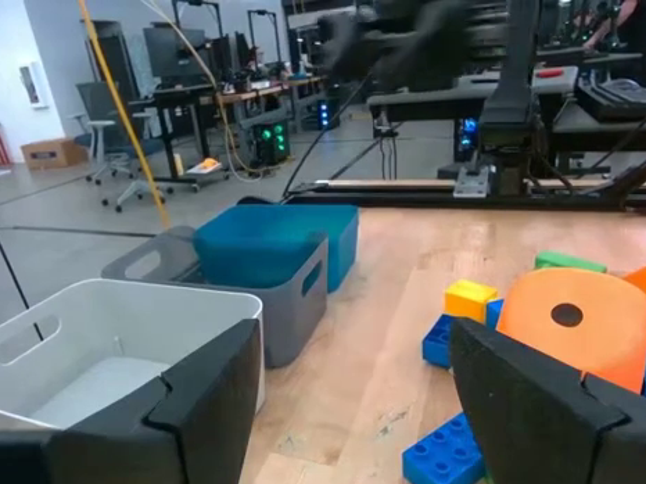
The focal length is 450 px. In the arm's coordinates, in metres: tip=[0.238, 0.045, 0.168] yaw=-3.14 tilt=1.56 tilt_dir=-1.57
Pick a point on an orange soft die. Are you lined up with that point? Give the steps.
Orange soft die: pixel (578, 314)
Spot straight below the gripper: below the picture
Gap right in the picture ≈ 0.142 m
Gap up in the picture ≈ 0.140 m
Picture right, in the arm's axes = (cos(yaw), sin(yaw)) = (cos(-3.14), sin(-3.14)) = (-1.000, -0.002)
Picture up, in the arm's axes = (-sin(yaw), cos(yaw)) = (0.002, -1.000)
Move = gap right * picture right + gap up * picture up = 0.142 * (-1.000, -0.002) + 0.140 * (0.002, -1.000) = (-0.142, -0.140) m
Goal = tip + move = (0.238, 0.045) + (-0.142, -0.140) = (0.096, -0.095) m
Distance to move = sqrt((-0.142)^2 + (-0.140)^2) = 0.199 m
Lined up (within 0.02 m)? 0.199 >= 0.02, so no
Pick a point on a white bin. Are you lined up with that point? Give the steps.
White bin: pixel (135, 325)
Spot straight below the gripper: below the picture
Gap right in the picture ≈ -0.182 m
Gap up in the picture ≈ 0.259 m
Picture right, in the arm's axes = (cos(yaw), sin(yaw)) = (cos(-3.14), sin(-3.14)) = (-1.000, -0.002)
Picture up, in the arm's axes = (-sin(yaw), cos(yaw)) = (0.002, -1.000)
Move = gap right * picture right + gap up * picture up = -0.182 * (-1.000, -0.002) + 0.259 * (0.002, -1.000) = (0.183, -0.259) m
Goal = tip + move = (0.238, 0.045) + (0.183, -0.259) = (0.421, -0.214) m
Distance to move = sqrt(0.183^2 + (-0.259)^2) = 0.317 m
Lined up (within 0.02 m)? 0.317 >= 0.02, so no
